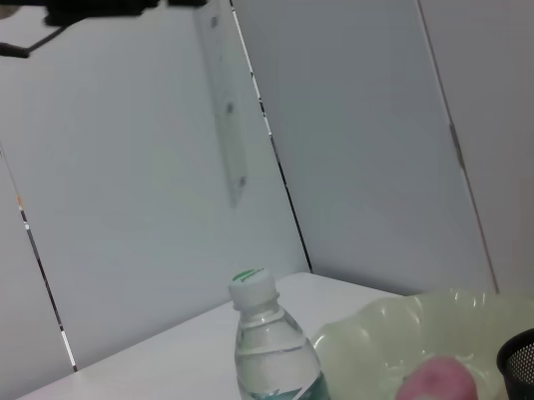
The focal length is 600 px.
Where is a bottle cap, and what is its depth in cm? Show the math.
Location: (251, 287)
Edge pixels: (230, 295), (274, 281)
Size in the image = sqrt((274 - 230)^2 + (295 - 281)^2) = 46 px
Actual size: about 3.1 cm
Depth = focal length * actual size / size in the image = 600 * 3.1 / 46 = 40.4 cm
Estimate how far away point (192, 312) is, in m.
0.947
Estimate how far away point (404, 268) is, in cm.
77.8
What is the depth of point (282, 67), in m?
0.895
